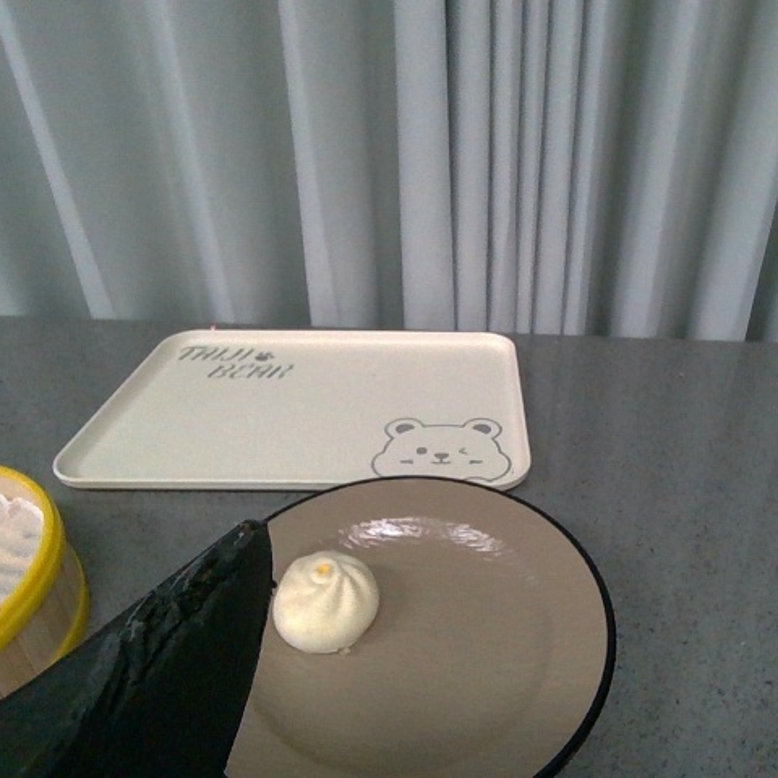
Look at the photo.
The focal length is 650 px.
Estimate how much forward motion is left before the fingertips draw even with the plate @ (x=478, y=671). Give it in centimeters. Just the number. 14.5
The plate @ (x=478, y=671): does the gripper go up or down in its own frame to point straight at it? down
